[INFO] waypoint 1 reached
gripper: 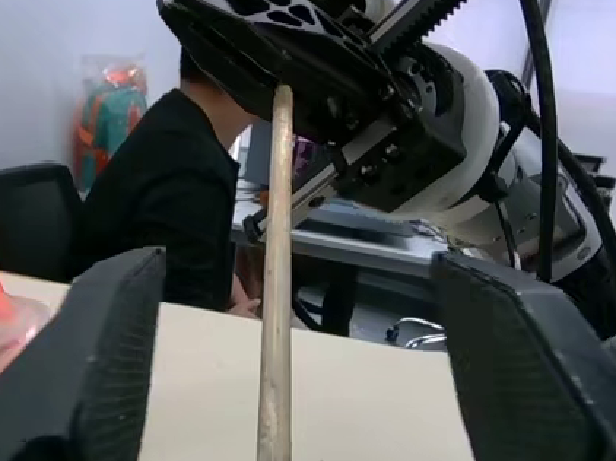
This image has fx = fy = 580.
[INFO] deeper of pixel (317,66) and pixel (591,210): pixel (591,210)
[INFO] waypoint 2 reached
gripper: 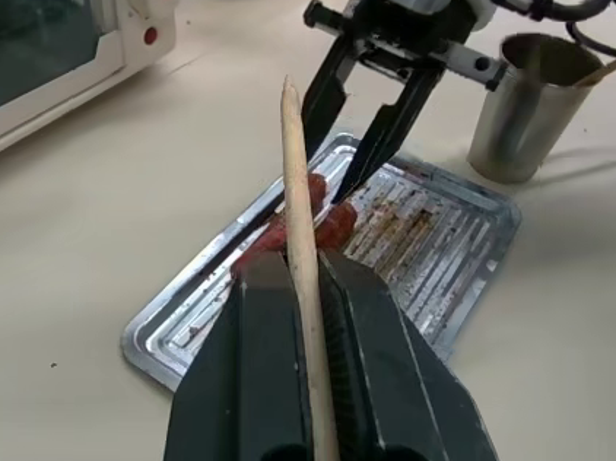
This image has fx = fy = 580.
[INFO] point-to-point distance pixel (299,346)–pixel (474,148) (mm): 367
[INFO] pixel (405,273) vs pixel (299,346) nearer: pixel (299,346)
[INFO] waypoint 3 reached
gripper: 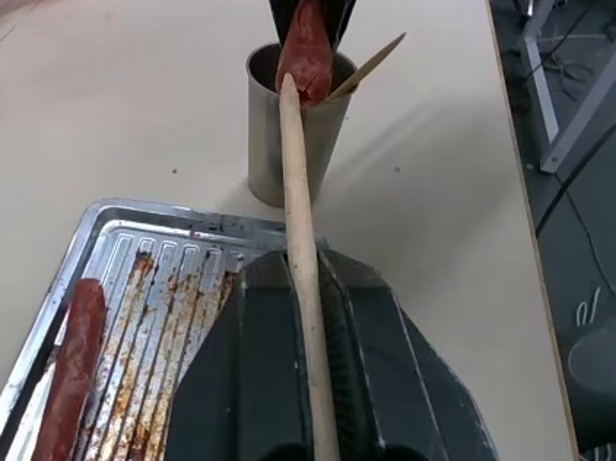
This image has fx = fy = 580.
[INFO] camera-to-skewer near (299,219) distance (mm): 101
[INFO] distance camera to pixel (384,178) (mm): 379
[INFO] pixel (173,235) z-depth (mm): 316
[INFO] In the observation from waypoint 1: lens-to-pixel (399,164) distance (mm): 203
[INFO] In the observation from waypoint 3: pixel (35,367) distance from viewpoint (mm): 250
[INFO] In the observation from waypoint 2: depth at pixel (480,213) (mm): 368
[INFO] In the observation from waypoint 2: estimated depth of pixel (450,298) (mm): 315
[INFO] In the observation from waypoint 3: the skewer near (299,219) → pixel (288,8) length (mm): 129
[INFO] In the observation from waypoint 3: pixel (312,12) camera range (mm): 197
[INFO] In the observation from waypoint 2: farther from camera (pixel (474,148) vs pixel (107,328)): pixel (474,148)
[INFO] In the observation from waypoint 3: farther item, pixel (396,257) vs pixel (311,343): pixel (396,257)
